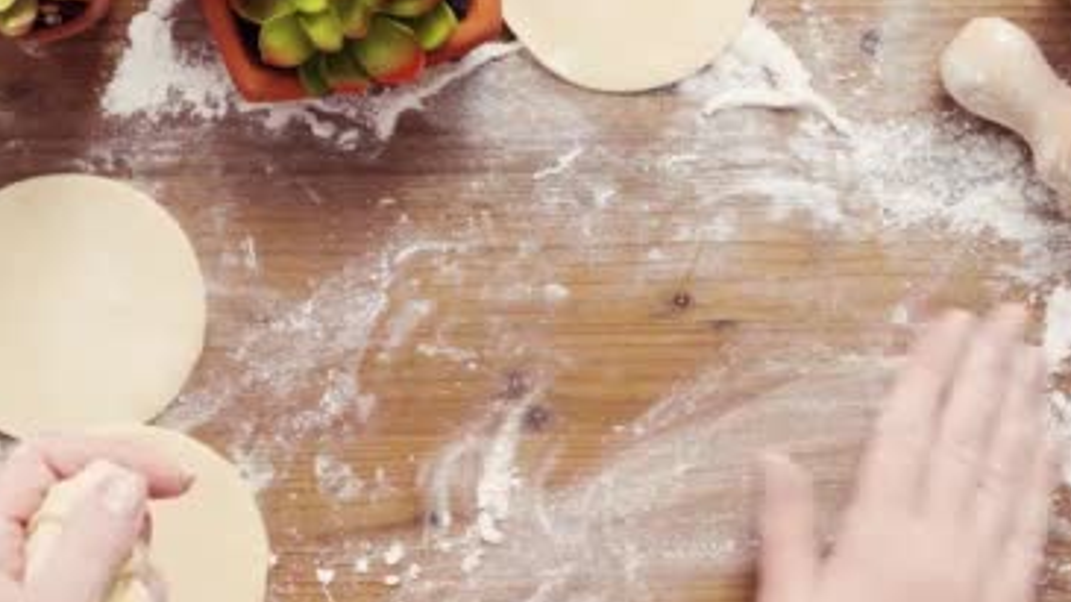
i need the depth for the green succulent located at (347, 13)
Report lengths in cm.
91
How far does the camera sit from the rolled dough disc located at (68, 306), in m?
0.99
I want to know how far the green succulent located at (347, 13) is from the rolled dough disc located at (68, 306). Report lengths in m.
0.18
